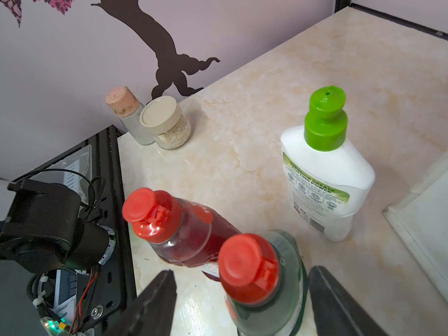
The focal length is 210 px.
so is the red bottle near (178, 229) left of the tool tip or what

yes

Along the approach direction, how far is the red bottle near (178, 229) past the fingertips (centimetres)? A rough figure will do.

4

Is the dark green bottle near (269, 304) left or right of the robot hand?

right

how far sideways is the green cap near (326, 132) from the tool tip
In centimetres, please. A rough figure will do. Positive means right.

6

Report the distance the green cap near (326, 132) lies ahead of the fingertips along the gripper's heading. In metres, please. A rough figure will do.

0.08

